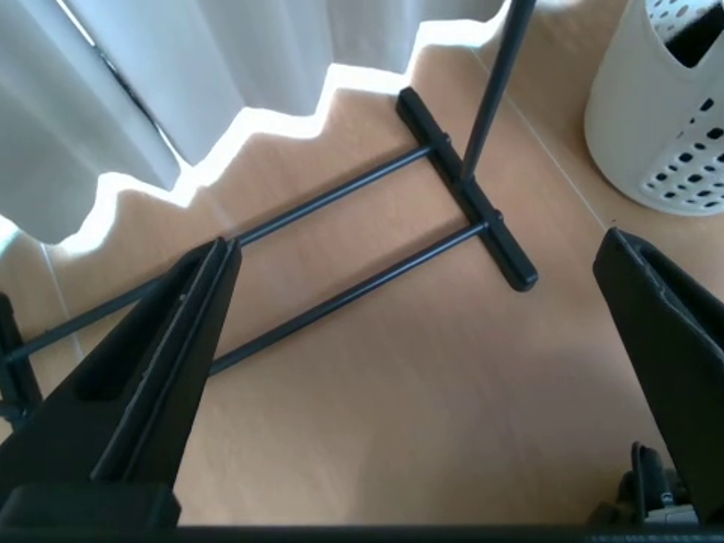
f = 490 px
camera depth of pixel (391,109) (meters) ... 0.90
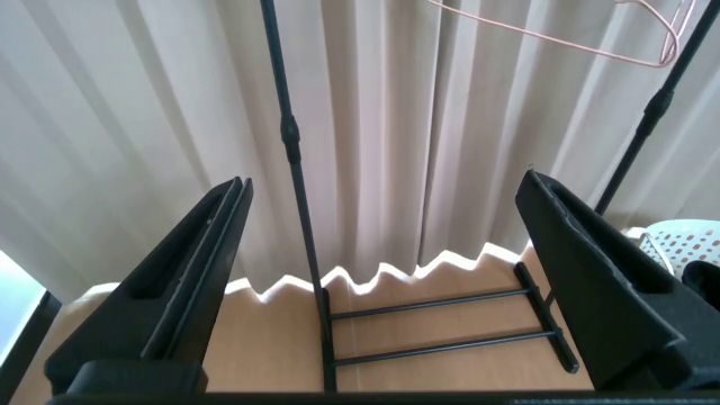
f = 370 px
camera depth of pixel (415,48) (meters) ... 0.86
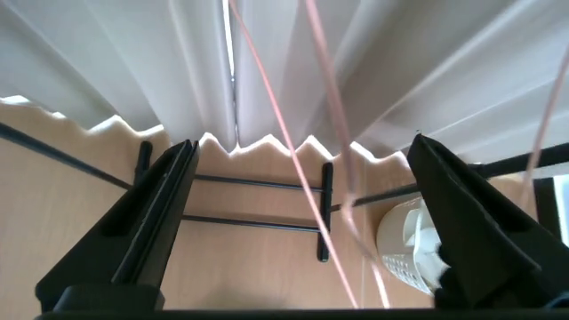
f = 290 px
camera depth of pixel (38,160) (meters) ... 1.14
